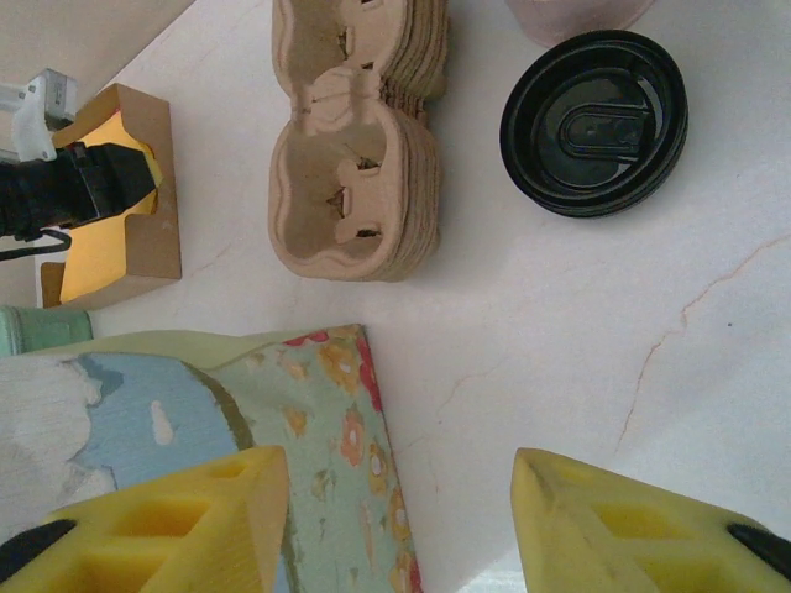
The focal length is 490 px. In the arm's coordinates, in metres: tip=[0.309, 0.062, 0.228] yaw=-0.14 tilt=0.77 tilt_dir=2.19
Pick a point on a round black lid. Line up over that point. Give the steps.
Round black lid: pixel (595, 117)
Going straight down, the gripper lands at: (612, 377)
Gap right in the image ≈ 0.000 m
Gap up in the image ≈ 0.139 m
Image right, in the arm's axes = (cos(yaw), sin(yaw)) = (cos(-0.14), sin(-0.14)) = (0.990, -0.140)
Image up, in the arm's axes = (-sin(yaw), cos(yaw)) = (0.140, 0.990)
Move = gap right · image right + gap up · image up = 0.000 · (0.990, -0.140) + 0.139 · (0.140, 0.990) = (0.019, 0.138) m
Goal = tip + move = (0.309, 0.062) + (0.019, 0.138) = (0.328, 0.200) m
Distance to move = √(0.019² + 0.138²) = 0.139 m
Lined up before the move (within 0.02 m)? 0.139 ≥ 0.02, so no
